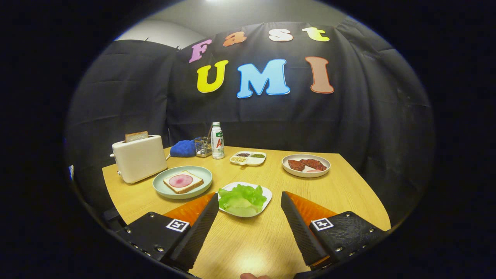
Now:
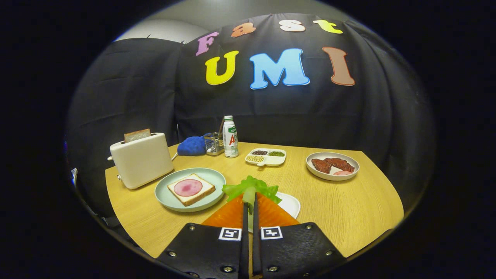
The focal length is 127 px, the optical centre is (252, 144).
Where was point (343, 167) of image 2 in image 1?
[316, 167]
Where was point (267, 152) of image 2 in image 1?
[249, 155]
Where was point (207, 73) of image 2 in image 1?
[198, 81]
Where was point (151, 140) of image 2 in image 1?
[149, 141]
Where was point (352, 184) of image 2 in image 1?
[323, 180]
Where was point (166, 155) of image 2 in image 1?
[161, 155]
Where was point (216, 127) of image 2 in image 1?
[204, 132]
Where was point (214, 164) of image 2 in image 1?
[203, 164]
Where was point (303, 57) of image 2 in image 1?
[287, 67]
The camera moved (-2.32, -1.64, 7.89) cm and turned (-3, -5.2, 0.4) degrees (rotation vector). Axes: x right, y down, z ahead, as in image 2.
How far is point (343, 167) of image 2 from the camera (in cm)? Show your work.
Match in image 1: (316, 167)
Lens distortion: too large to triangulate
Depth ≈ 33.7 cm
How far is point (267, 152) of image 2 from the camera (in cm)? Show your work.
Match in image 1: (249, 155)
Lens distortion: small
With the camera's turn undone = (249, 155) rotated by (3, 5.2, -0.4) degrees = (261, 148)
Shift in x = 261 − 267 = -6 px, too small to triangulate
Depth ≈ 57.8 cm
